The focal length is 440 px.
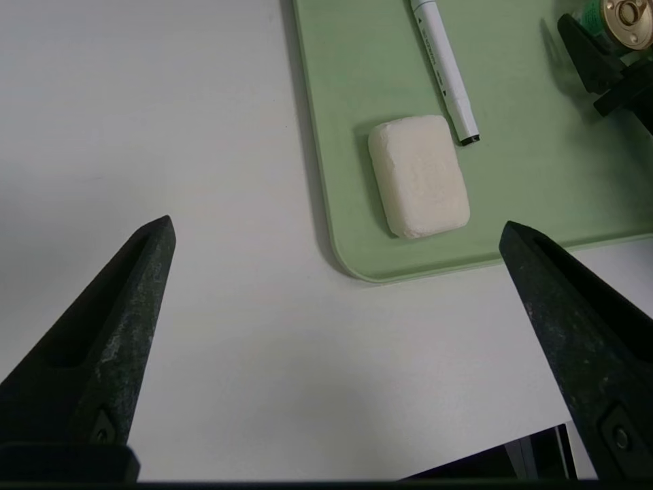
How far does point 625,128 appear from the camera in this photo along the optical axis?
1.421ft

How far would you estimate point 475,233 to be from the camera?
35.8cm

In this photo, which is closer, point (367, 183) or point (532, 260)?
point (532, 260)

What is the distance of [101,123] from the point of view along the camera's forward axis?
27.0cm

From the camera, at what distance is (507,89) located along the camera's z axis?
38.7 cm

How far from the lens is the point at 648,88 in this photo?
37.1 cm

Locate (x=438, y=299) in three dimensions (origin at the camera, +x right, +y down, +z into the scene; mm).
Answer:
(86, 42, 343)

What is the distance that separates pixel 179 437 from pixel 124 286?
0.698ft

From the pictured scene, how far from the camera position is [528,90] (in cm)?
39.6

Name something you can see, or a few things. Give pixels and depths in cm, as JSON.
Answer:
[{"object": "block", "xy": [419, 176], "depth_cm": 31.4}, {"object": "tray", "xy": [548, 177], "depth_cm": 39.2}]

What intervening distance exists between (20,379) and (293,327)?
0.235 metres

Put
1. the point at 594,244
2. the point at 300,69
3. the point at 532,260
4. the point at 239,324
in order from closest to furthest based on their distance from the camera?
the point at 532,260, the point at 239,324, the point at 300,69, the point at 594,244

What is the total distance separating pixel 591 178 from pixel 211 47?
348mm

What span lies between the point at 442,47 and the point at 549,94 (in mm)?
123

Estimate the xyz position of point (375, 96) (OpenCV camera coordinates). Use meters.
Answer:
(0.037, -0.114, 0.341)

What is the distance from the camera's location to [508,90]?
387mm

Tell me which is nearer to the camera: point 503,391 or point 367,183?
point 367,183

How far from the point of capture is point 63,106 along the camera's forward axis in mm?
264
